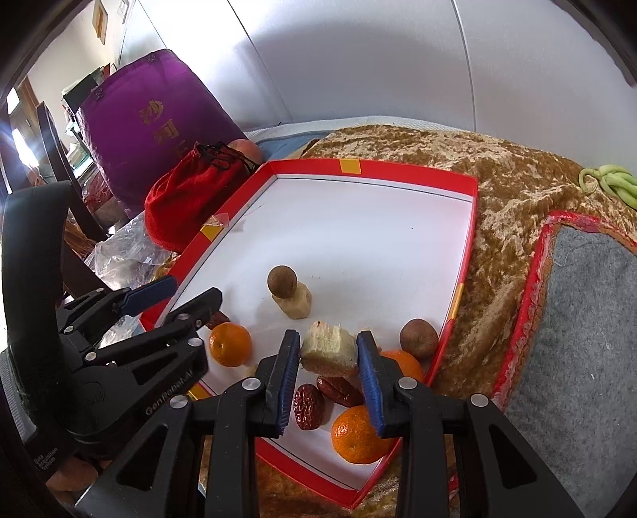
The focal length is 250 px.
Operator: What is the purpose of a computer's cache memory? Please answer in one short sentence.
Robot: It stores frequently used data so that the processor can access it quickly.
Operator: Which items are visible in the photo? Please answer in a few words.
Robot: Orange fruits, wrinkled reddish-brown fruits, brown round items, pale chunks, tray, bags, gripper
Operator: How much further from the lens than the point located at (329, 349) is point (134, 219)? (in cm)
Robot: 23.2 cm
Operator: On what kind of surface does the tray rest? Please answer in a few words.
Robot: A shiny golden-brown fabric
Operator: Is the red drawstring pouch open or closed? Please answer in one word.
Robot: Closed
Operator: What's the distance from my viewpoint to point (478, 345)? (in cm)
Robot: 13.0 cm
Operator: i need the depth for the red-rimmed white tray located at (466, 255)
(in cm)
Robot: 14.6 cm
Operator: Point (272, 176) farther than the brown round fruit located at (282, 282) by? (in cm)
Robot: 15.0 cm
